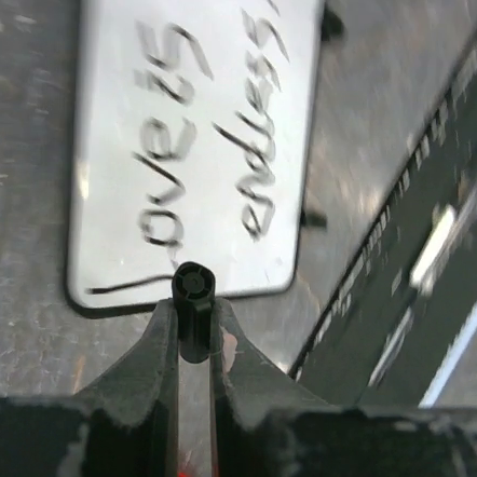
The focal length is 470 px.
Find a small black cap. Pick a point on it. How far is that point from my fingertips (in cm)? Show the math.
Where the fingertips would meet: at (195, 308), depth: about 14.9 cm
Small black cap: at (193, 297), depth: about 12.9 cm
Forward = object depth - fingertip depth = 12.9 - 14.9 = -2.0 cm
Right of the fingertips: about 0.0 cm
Down from the fingertips: about -0.5 cm
Total distance = sqrt(forward^2 + right^2 + down^2) = sqrt((-2.0)^2 + 0.0^2 + (-0.5)^2) = 2.1 cm
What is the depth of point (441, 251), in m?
0.411
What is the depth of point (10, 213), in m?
0.378
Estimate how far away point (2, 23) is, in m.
0.365
